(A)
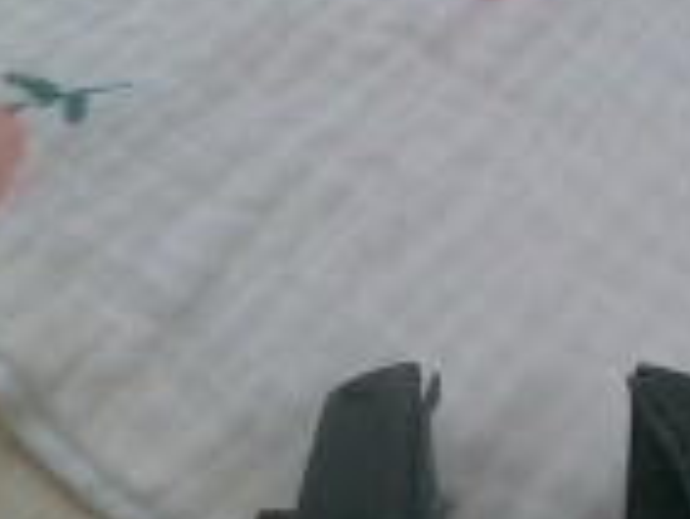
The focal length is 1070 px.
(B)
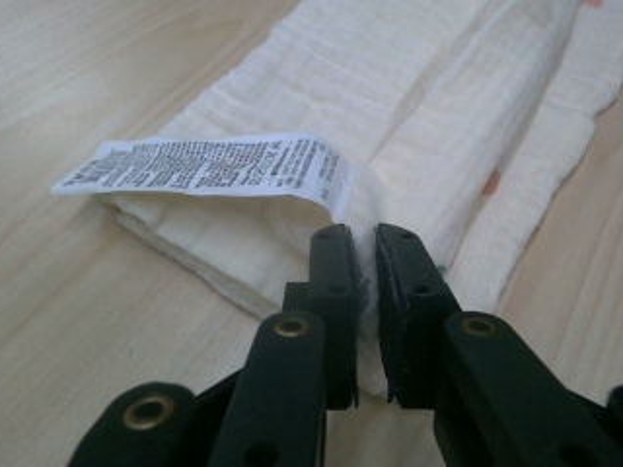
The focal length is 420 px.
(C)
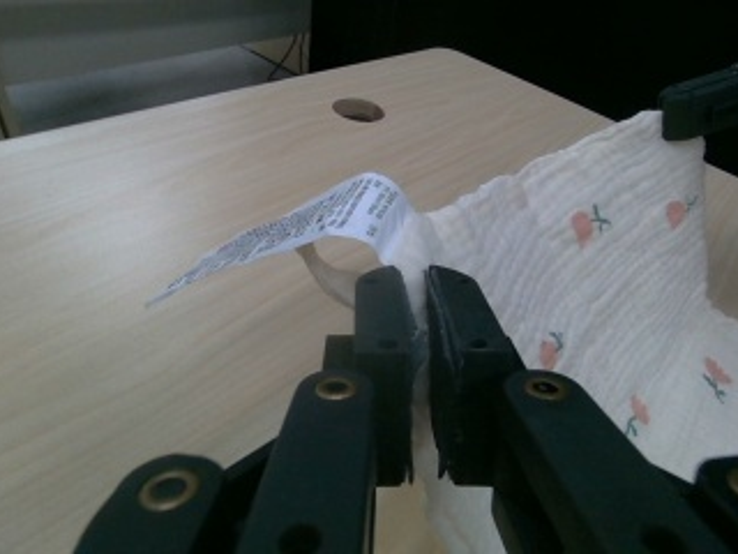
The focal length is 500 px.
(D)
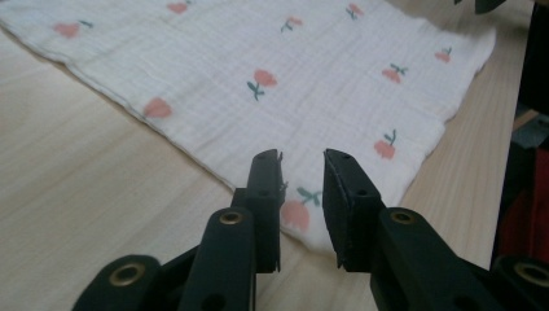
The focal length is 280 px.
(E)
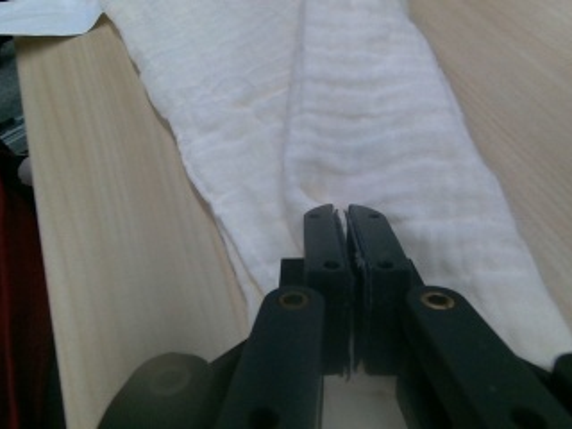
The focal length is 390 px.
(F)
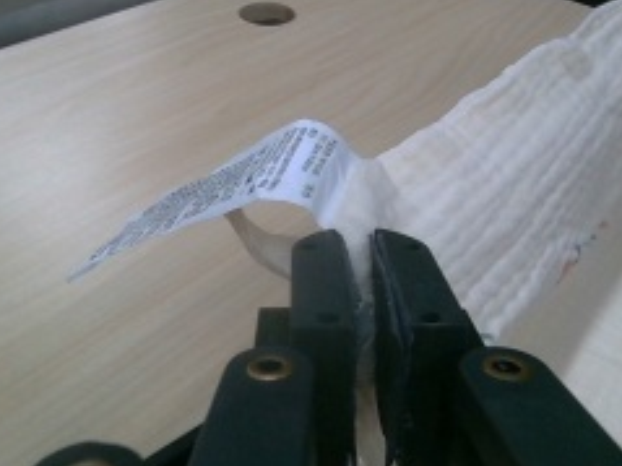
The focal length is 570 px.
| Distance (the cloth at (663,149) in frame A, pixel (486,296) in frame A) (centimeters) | 4.1 |
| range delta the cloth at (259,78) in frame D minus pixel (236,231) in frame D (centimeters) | 13.6 |
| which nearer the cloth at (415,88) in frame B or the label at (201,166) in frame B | label |
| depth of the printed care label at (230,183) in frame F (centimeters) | 11.3 |
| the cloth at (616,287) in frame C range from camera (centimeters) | 25.1 |
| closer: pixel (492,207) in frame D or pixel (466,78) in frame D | pixel (492,207) in frame D |
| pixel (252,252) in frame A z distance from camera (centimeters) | 13.1 |
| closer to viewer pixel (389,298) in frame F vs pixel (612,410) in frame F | pixel (389,298) in frame F |
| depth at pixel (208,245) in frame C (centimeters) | 30.2 |
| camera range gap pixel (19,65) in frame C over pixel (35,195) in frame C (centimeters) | 88.5 |
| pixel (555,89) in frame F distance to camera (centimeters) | 18.2 |
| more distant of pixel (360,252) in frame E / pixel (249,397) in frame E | pixel (360,252) in frame E |
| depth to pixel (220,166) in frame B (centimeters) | 11.9 |
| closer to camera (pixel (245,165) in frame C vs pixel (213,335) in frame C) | pixel (213,335) in frame C |
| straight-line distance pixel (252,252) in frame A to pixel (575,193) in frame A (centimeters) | 4.1 |
